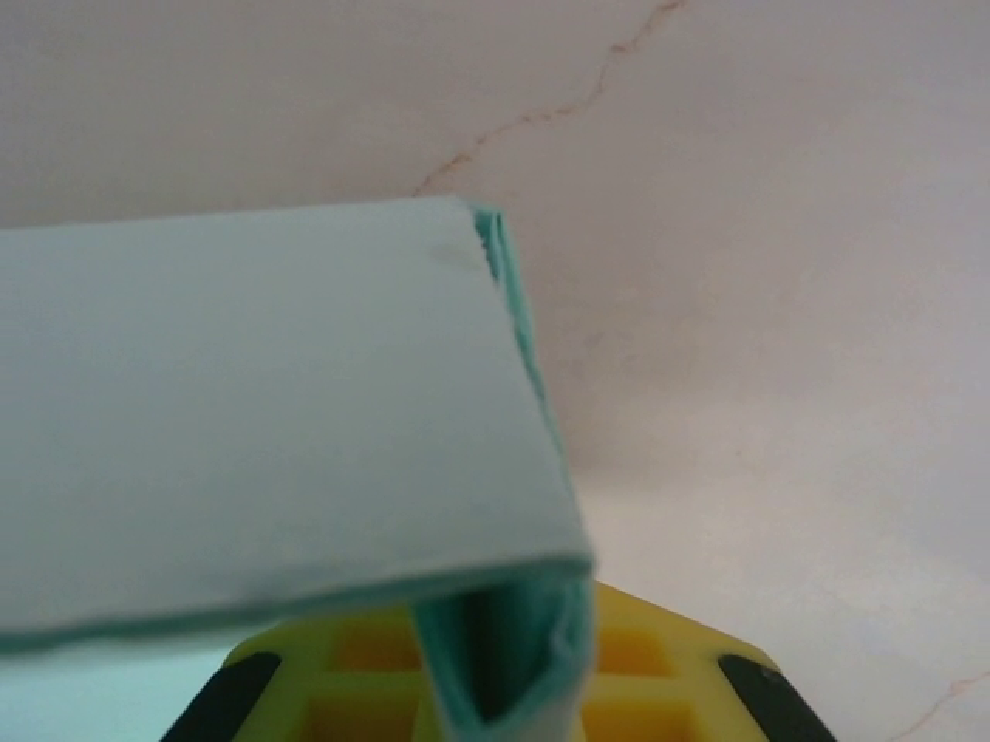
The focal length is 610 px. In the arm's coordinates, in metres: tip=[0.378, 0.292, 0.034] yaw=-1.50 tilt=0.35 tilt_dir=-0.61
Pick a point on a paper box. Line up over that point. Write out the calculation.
Paper box: at (265, 418)
Spot straight below the gripper: (477, 535)
Offset right in the image ~ -0.031 m
Offset up in the image ~ 0.033 m
Image right, in the arm's axes = (cos(yaw), sin(yaw)) = (cos(-1.50), sin(-1.50)) = (0.071, -0.997)
Image up, in the arm's axes = (-sin(yaw), cos(yaw)) = (0.997, 0.071)
Move = offset right * image right + offset up * image up = -0.031 * (0.071, -0.997) + 0.033 * (0.997, 0.071) = (0.031, 0.033) m
New position = tip + move = (0.378, 0.292) + (0.031, 0.033) = (0.409, 0.325) m
Distance to move = sqrt(0.031**2 + 0.033**2) = 0.045 m
Lined up to begin with (within 0.02 m)? 0.045 >= 0.02, so no
